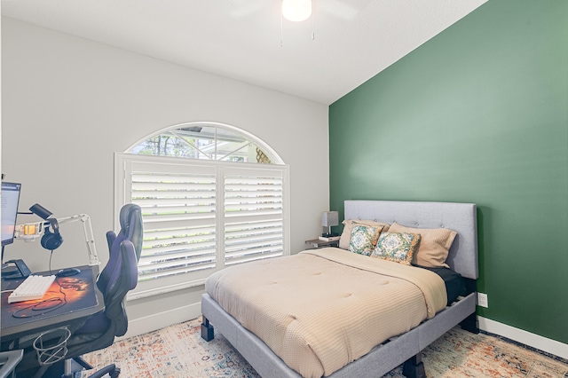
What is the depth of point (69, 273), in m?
2.156
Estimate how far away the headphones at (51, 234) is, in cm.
224.6
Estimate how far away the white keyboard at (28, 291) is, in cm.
177.4
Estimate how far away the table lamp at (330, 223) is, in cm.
422.1
